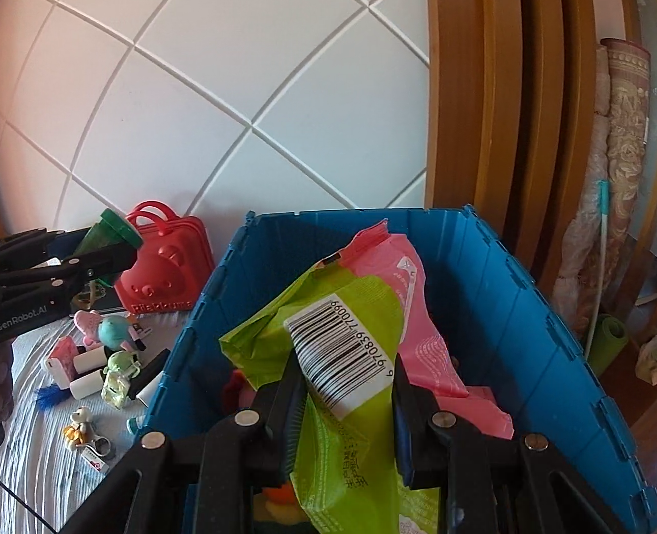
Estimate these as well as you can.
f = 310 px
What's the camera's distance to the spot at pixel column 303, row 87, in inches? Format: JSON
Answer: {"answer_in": 27}
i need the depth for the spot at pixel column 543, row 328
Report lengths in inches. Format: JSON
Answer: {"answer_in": 11}
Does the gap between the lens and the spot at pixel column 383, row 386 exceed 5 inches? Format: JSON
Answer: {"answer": false}
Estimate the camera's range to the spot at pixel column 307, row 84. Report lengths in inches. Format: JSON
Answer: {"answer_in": 27}
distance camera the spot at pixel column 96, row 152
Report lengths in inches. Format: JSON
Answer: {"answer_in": 27}
